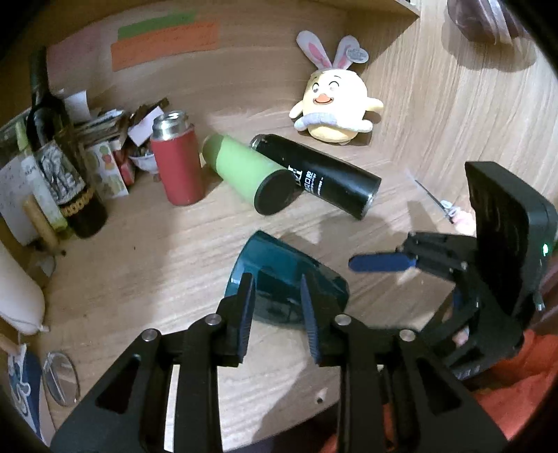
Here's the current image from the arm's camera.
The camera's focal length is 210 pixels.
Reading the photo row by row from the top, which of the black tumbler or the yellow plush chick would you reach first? The yellow plush chick
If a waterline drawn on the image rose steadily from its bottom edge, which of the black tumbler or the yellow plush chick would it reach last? The yellow plush chick
